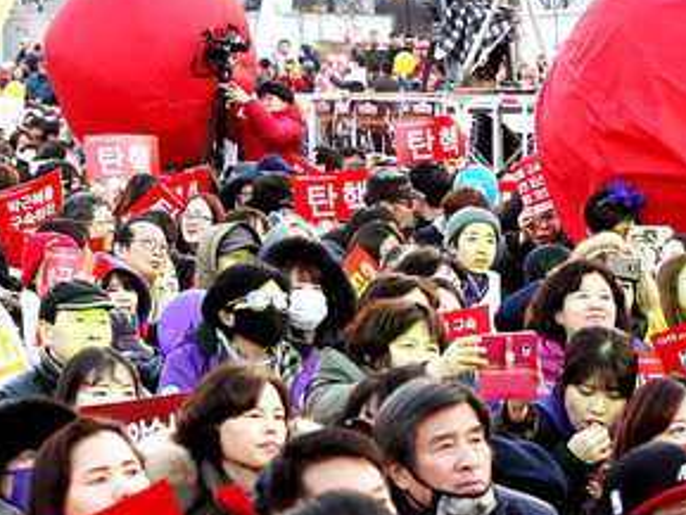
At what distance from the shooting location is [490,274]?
1280cm

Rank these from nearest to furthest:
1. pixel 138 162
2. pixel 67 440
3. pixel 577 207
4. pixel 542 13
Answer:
pixel 67 440
pixel 577 207
pixel 138 162
pixel 542 13

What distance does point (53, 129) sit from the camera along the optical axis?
22.9 m

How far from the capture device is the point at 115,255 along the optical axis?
12.0 meters

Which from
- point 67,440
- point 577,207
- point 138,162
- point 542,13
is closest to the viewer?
point 67,440

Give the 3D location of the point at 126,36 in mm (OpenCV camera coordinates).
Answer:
(-1379, -1415, 18861)

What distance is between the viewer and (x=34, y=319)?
37.6 ft

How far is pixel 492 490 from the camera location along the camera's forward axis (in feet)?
21.8

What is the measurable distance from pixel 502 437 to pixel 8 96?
19.0 meters

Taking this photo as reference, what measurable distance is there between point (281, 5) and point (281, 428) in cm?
3007

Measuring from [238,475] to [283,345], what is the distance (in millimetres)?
2382

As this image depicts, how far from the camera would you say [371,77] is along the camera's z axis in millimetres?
31631

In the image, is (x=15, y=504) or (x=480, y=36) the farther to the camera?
(x=480, y=36)

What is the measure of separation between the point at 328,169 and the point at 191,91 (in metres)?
2.00

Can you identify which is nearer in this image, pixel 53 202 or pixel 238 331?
pixel 238 331

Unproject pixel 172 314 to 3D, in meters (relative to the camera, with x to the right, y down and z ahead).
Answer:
(-0.58, 0.19, 10.06)

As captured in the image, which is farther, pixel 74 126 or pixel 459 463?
pixel 74 126

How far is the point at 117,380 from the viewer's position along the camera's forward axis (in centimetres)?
795

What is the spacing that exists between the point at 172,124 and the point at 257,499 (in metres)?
12.5

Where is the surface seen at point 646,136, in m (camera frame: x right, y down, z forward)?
(1.34, -0.54, 13.31)

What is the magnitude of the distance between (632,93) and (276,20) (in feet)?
66.0

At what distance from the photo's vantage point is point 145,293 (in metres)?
11.2

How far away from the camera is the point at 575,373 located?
8.32m
